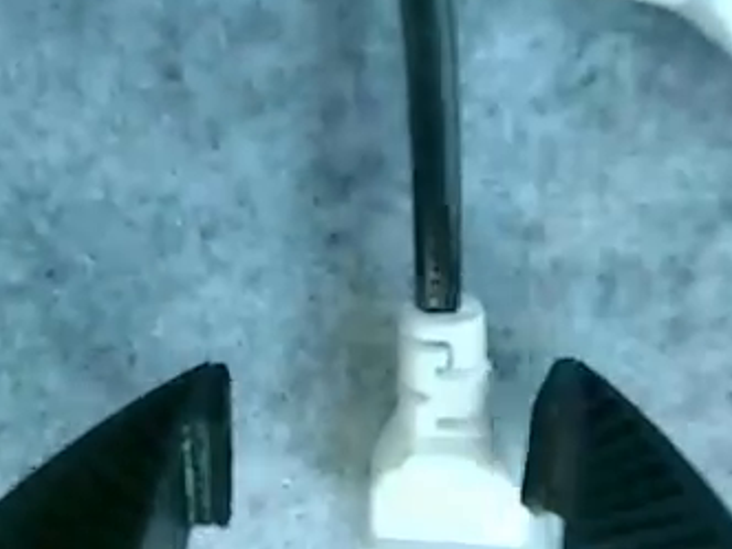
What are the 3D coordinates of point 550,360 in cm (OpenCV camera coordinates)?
(2.3, 1.1, 12.6)

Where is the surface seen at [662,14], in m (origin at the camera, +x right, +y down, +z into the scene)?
(0.031, -0.027, 0.103)

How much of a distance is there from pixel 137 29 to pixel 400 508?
66 millimetres

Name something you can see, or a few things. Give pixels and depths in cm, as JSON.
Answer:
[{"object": "white plug", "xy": [448, 470], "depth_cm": 12.2}]

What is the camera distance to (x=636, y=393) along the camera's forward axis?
0.13 m

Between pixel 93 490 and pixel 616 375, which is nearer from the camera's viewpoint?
pixel 93 490

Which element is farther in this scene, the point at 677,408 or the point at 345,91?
the point at 677,408

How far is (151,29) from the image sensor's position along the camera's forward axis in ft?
0.35

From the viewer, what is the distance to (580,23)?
0.10m

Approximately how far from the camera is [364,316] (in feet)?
0.41

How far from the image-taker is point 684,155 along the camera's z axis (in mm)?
111

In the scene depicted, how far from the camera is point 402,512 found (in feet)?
0.41

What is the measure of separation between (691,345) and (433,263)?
0.04 meters

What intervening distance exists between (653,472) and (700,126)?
3.7 centimetres

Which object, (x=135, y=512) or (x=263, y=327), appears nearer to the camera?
(x=135, y=512)

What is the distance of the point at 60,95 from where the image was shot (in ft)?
0.36

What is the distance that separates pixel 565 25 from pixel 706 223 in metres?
0.03

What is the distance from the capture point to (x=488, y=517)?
0.13 meters
